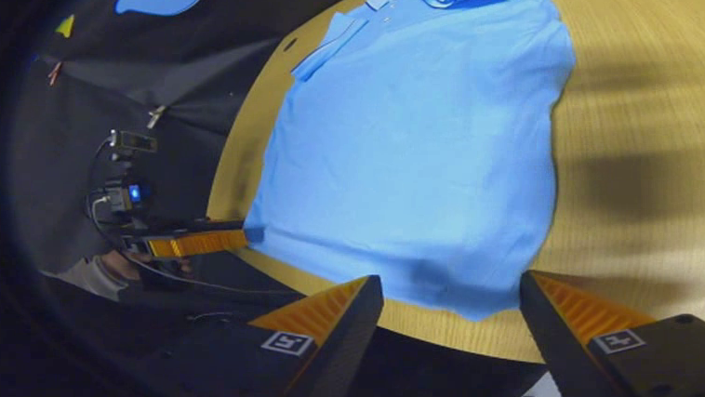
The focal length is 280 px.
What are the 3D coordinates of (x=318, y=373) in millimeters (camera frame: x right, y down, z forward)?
(-18, 62, 71)

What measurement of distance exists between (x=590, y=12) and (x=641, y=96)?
0.124m

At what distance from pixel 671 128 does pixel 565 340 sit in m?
0.167

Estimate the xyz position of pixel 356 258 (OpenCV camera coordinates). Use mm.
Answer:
(1, 60, 247)

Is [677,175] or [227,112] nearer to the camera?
[677,175]

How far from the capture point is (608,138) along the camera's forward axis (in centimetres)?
11.7

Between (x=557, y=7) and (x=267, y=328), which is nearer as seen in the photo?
(x=267, y=328)

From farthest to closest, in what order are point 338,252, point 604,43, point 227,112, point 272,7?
point 227,112 → point 272,7 → point 338,252 → point 604,43

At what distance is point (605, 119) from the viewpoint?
0.120 metres

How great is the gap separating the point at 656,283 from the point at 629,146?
4.08 inches

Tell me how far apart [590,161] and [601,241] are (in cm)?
5.9

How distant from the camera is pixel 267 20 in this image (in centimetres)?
61.2

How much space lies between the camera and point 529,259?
0.472 ft

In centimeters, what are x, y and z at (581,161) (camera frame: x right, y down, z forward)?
(13.9, -2.5, 13.0)

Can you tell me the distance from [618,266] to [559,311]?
0.068m

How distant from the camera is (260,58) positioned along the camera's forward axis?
723 millimetres

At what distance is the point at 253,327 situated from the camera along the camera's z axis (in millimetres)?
95

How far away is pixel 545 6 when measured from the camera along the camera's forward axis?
15.9 centimetres

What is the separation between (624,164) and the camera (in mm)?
108

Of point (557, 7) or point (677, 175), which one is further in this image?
point (557, 7)

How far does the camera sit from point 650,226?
89 mm

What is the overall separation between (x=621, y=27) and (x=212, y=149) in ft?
3.766

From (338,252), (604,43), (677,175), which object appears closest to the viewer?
(677,175)
